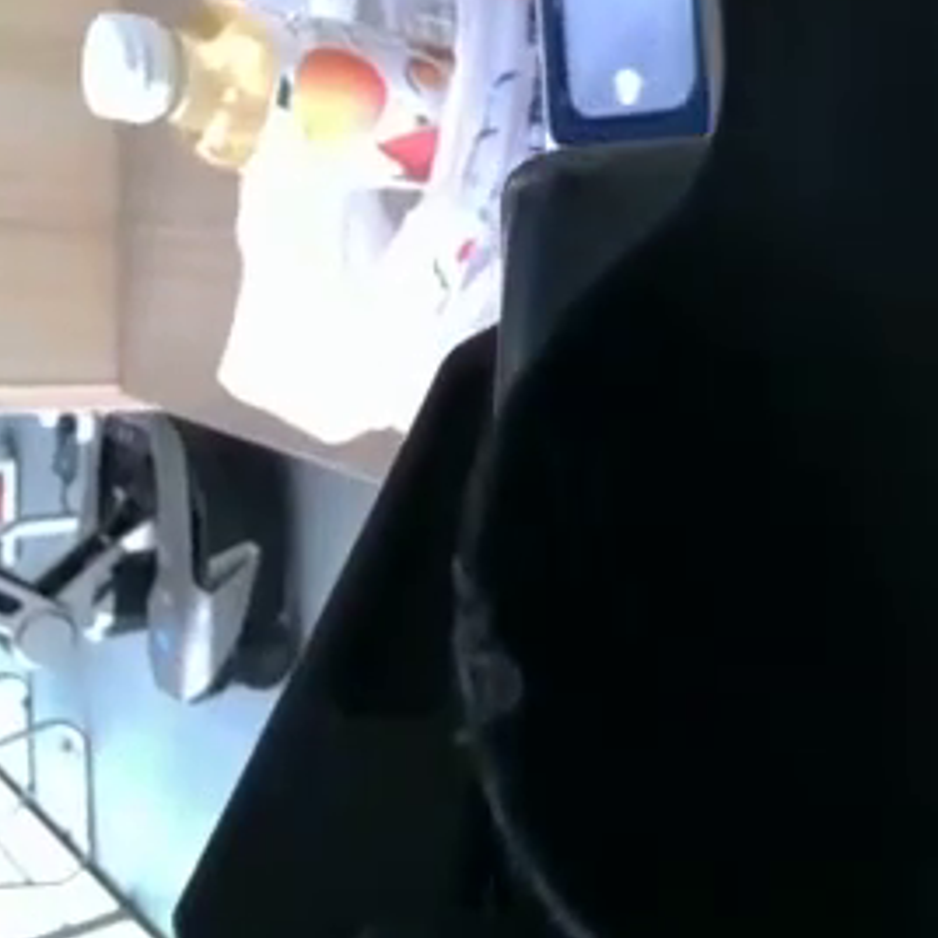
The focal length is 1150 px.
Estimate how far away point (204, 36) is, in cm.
44.0
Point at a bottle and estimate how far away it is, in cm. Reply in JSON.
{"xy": [257, 78], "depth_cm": 44.1}
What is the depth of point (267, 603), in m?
2.002
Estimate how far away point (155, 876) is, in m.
2.525
